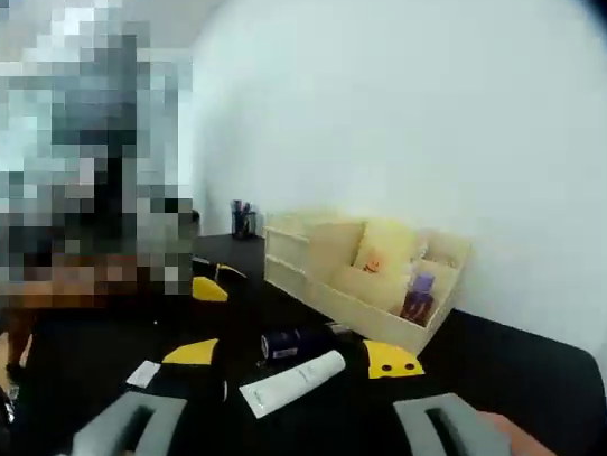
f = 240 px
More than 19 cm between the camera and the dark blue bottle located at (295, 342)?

Yes

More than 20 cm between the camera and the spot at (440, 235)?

Yes

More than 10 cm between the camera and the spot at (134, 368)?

Yes

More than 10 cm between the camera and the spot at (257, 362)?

Yes

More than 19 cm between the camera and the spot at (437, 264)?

Yes

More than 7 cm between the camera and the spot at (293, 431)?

Yes

